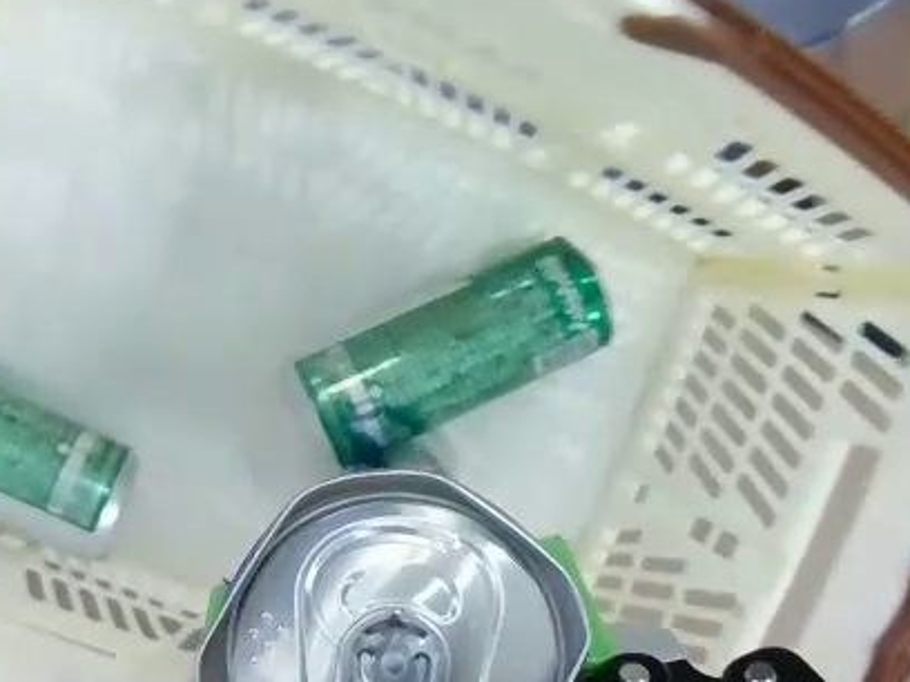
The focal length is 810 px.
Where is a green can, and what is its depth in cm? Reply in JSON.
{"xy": [531, 313], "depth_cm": 32.2}
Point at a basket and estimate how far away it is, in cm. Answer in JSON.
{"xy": [126, 117], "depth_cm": 32.5}
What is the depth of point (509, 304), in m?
0.322
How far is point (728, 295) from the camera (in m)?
0.350
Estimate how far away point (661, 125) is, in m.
0.231
